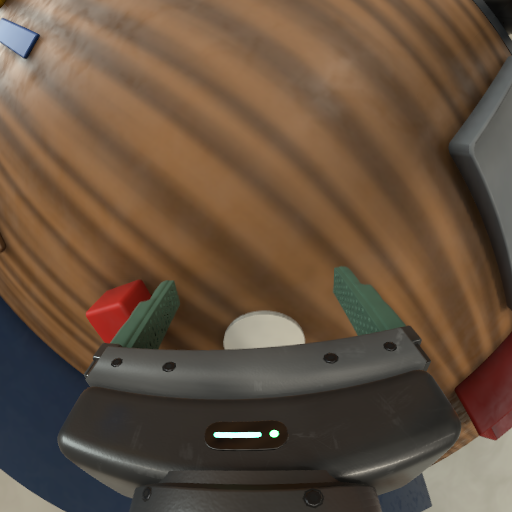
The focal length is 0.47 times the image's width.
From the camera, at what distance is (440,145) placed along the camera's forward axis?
16.2 centimetres

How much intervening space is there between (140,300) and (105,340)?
0.206 feet

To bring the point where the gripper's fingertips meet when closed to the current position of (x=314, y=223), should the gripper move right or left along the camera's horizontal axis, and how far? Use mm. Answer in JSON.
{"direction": "right", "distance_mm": 51}

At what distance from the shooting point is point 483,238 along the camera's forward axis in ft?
0.64

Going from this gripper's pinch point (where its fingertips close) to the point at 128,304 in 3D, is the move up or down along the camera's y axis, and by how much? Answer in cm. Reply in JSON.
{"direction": "down", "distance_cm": 2.3}

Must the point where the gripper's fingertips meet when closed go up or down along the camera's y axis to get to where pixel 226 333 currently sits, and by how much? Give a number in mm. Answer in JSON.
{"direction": "down", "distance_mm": 61}

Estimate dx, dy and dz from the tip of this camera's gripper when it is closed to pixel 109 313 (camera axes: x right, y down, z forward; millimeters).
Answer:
(-134, 32, 25)

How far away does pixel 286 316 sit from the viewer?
0.24m

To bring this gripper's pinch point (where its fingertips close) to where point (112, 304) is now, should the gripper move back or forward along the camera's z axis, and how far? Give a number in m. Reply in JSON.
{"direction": "forward", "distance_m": 0.024}

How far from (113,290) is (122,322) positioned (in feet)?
0.17

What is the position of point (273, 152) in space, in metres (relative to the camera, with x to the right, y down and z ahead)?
(0.014, -0.083, 0.178)

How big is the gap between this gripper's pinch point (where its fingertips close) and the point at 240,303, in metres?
0.08

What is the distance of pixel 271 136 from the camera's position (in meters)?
0.17

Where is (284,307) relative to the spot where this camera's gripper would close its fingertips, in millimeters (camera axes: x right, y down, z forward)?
(30, 30, 73)

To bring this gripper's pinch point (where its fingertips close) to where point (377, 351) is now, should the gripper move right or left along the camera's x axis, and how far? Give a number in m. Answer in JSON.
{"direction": "right", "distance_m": 0.039}

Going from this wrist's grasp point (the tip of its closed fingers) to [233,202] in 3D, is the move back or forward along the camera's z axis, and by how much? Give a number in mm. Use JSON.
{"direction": "forward", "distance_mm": 33}

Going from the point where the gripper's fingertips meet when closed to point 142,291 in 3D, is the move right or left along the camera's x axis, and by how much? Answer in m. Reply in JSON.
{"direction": "left", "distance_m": 0.113}

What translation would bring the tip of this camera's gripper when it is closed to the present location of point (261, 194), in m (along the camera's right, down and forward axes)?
(0.006, -0.072, 0.029)

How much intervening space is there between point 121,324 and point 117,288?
0.05 m

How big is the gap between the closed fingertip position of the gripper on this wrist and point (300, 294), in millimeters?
81
